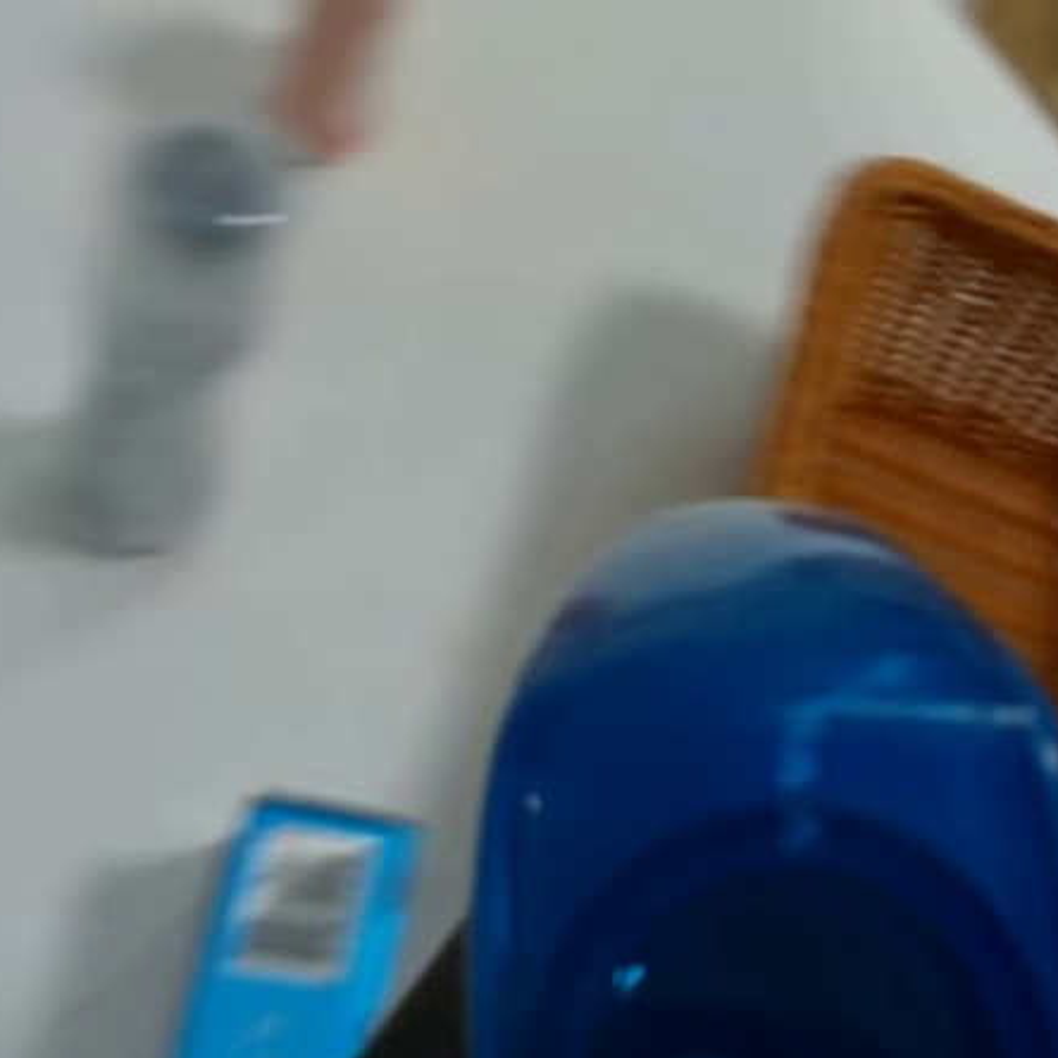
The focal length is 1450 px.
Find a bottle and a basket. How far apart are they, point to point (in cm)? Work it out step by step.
Bottle: pixel (203, 196), depth ≈ 32.3 cm
Basket: pixel (1040, 411), depth ≈ 55.0 cm
Difference across the image ≈ 24.2 cm
Depth difference = 55.0 − 32.3 = 22.7 cm
Total distance = √(difference across the image² + depth difference²) = √(24.2² + 22.7²) = 33.2 cm
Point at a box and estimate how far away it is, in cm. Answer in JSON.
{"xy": [310, 911], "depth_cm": 35.7}
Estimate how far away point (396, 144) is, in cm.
51.2
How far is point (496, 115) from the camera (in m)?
0.54
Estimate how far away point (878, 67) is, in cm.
63.8
